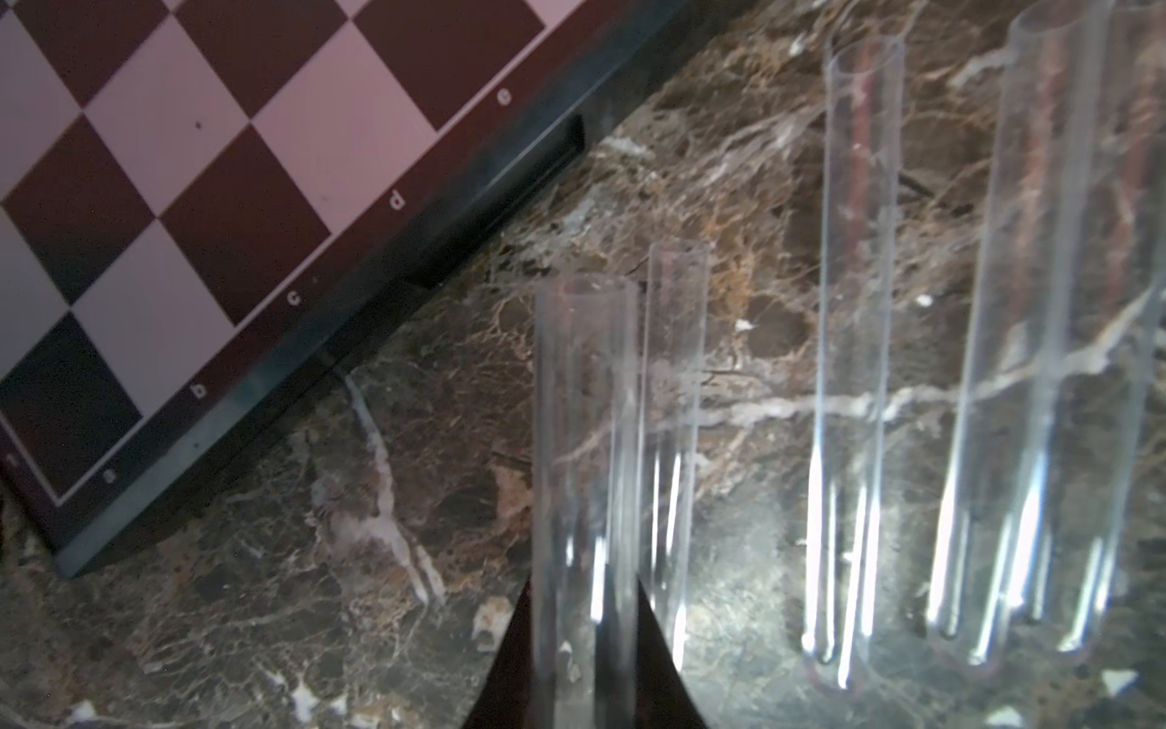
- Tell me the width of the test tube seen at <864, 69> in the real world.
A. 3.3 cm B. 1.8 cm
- B.
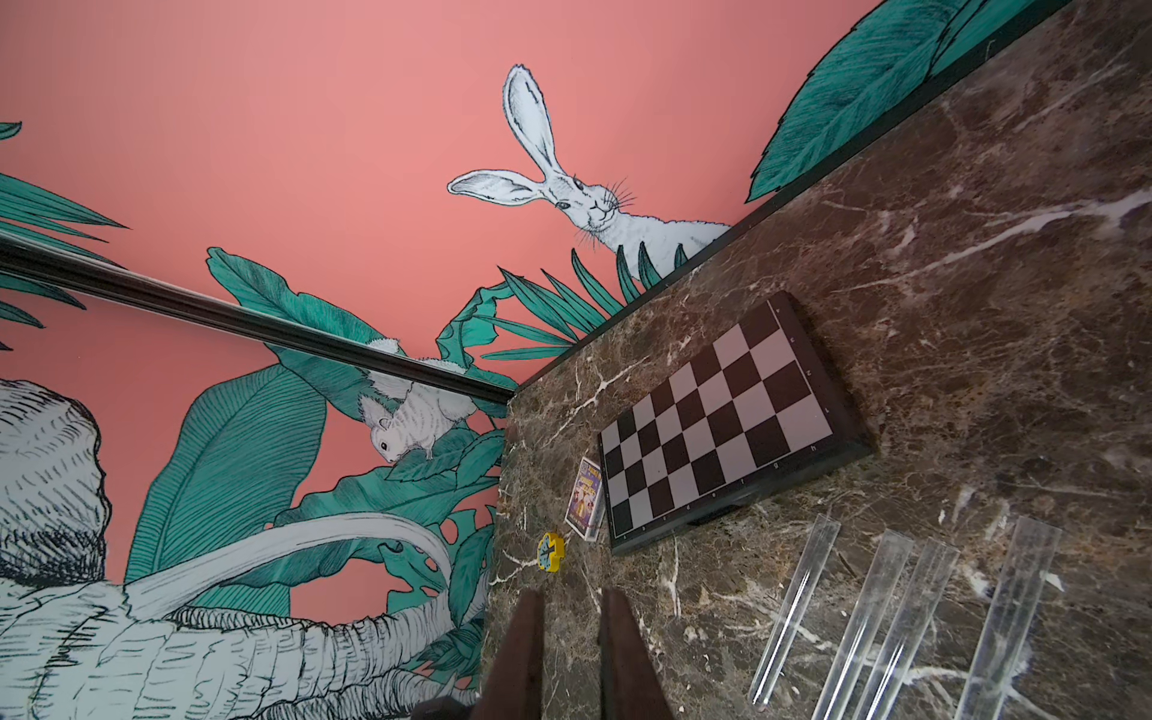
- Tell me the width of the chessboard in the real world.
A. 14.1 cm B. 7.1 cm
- A.
